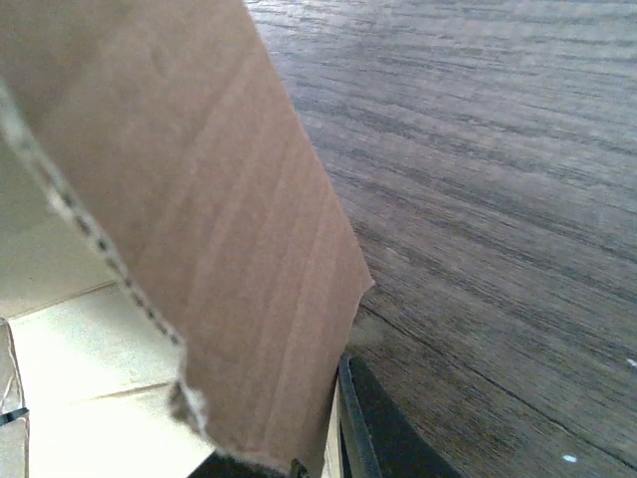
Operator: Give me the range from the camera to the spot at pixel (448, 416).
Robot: Maybe 112 mm.
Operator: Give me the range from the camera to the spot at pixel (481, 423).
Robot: Maybe 107 mm.
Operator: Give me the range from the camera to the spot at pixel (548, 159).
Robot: Maybe 107 mm.
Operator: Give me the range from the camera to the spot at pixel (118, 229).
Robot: Maybe 43 mm.
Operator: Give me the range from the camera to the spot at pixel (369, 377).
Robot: Maybe 80 mm.
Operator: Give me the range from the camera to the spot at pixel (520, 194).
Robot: Maybe 110 mm.
